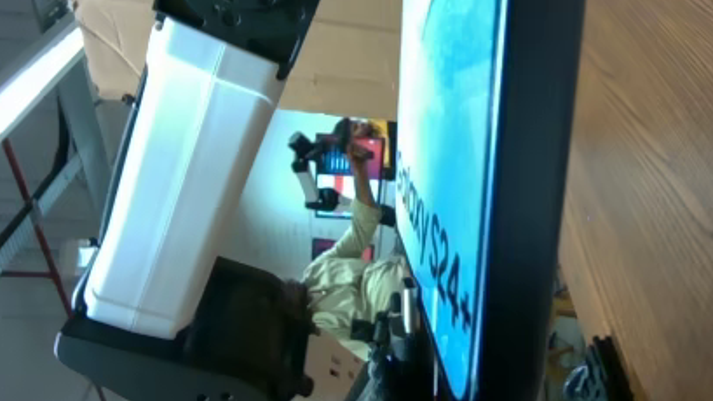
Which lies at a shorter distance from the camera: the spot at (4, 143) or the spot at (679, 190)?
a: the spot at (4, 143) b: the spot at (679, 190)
b: the spot at (679, 190)

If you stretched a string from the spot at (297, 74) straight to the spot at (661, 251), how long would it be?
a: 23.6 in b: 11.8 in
a: 23.6 in

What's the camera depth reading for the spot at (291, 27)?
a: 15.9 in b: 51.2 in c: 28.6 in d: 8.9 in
d: 8.9 in

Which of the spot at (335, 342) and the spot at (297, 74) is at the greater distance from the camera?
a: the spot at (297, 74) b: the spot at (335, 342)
a: the spot at (297, 74)

